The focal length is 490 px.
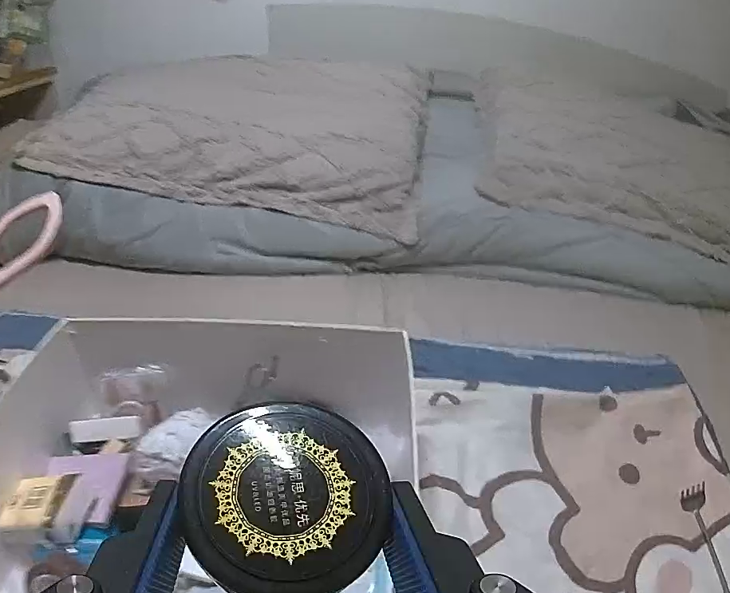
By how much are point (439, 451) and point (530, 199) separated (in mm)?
491

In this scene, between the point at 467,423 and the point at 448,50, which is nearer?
the point at 467,423

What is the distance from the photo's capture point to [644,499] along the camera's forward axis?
0.376 meters

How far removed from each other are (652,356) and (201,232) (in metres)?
0.665

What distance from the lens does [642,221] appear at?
733mm

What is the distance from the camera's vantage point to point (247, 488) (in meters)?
0.097

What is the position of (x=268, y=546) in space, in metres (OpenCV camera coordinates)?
(-0.019, 0.050, 0.089)

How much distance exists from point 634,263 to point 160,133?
2.603 ft

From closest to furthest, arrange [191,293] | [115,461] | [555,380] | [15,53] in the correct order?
[115,461]
[555,380]
[191,293]
[15,53]

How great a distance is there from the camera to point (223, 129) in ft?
2.505

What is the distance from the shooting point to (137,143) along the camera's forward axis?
0.713 metres

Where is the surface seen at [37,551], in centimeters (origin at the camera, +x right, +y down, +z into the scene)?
(-22.9, 17.6, 25.6)

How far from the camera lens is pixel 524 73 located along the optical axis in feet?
2.881

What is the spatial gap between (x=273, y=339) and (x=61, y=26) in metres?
1.121

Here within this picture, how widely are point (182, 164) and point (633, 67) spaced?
3.349 ft

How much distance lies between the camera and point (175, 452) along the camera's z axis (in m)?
0.325

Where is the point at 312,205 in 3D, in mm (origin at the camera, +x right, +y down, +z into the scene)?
(-76, -137, 731)

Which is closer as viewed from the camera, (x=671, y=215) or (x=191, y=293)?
(x=191, y=293)

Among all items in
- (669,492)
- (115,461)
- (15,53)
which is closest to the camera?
(115,461)

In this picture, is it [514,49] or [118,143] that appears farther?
[514,49]

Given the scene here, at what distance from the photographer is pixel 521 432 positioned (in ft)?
1.423

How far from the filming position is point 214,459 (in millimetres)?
100

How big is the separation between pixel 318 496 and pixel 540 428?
1.288 feet
